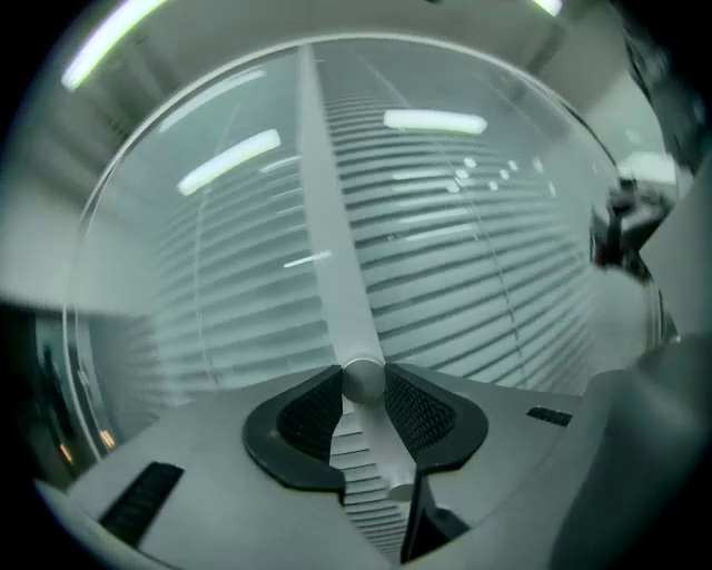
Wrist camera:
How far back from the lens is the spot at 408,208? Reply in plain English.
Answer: Approximately 18.8 cm.
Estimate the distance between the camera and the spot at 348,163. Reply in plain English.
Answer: It's about 19.9 cm away.
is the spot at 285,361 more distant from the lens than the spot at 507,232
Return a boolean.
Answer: False
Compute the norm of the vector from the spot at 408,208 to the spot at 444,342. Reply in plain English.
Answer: Just about 15.7 cm.
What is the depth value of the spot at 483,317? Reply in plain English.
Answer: It's 16.2 cm away.
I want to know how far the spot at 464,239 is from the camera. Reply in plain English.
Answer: Close to 18.1 cm.
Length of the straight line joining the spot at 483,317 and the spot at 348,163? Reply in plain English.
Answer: It's about 25.7 cm.
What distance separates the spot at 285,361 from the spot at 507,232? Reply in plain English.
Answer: Somewhere around 31.8 cm.
